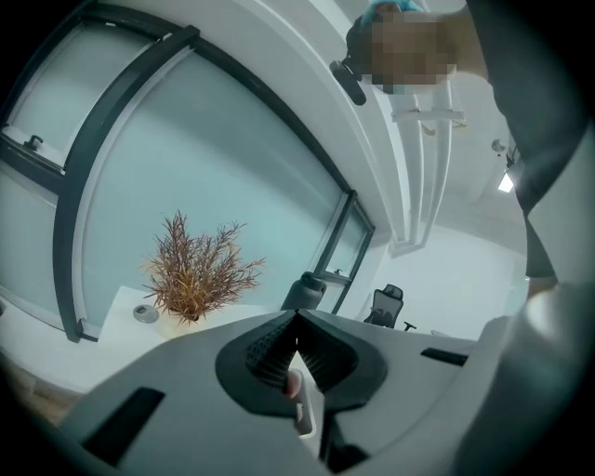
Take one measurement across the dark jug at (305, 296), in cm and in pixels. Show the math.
Real size ≈ 13.1 cm
Edge pixels: (290, 288), (319, 303)
Apparent size = √((319 − 290)² + (303 − 288)²) = 33 px
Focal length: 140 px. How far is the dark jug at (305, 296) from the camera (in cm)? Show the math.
Depth = focal length × real size ÷ apparent size = 140 × 13.1 ÷ 33 = 55.6 cm
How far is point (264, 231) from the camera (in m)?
0.89
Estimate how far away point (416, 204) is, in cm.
124.8
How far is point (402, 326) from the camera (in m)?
1.89
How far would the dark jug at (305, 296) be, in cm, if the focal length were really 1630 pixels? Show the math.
Depth = focal length × real size ÷ apparent size = 1630 × 13.1 ÷ 33 = 647.1 cm
